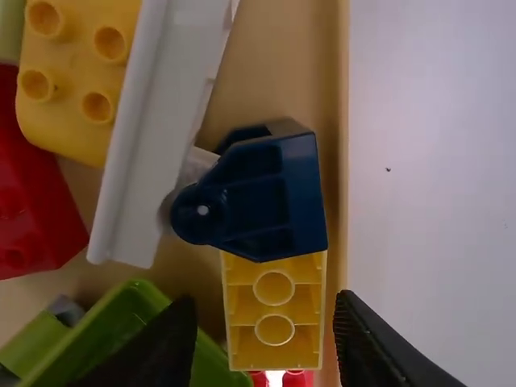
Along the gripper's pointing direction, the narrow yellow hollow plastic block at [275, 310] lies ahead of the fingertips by 6 mm.
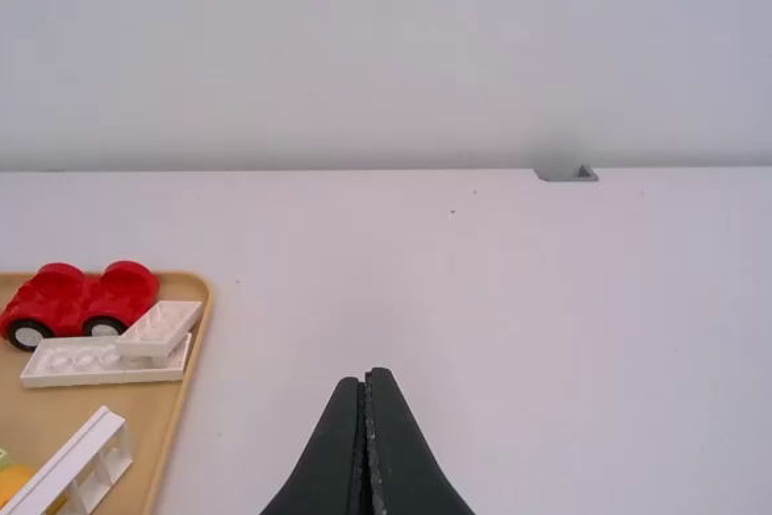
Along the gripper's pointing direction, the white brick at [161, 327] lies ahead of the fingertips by 197 mm.
